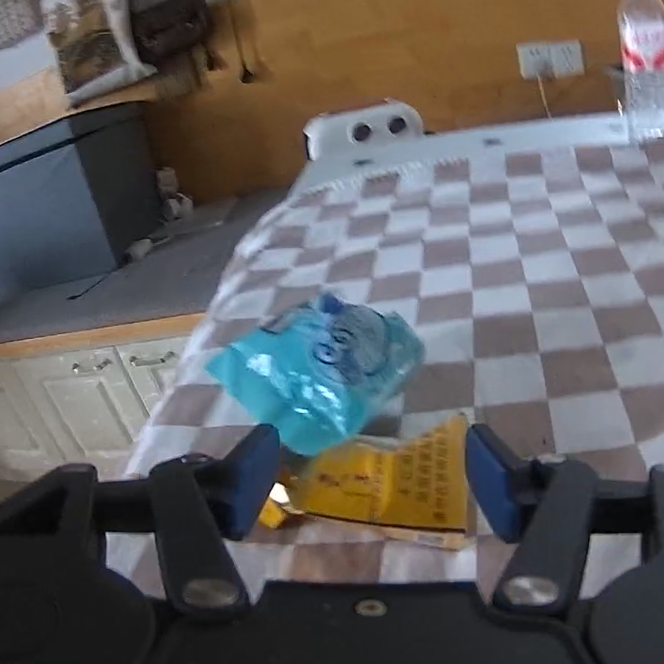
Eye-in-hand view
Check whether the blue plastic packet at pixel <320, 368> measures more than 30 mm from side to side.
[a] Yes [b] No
a
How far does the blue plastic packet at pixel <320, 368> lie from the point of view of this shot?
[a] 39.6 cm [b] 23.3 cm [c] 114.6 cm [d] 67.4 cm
b
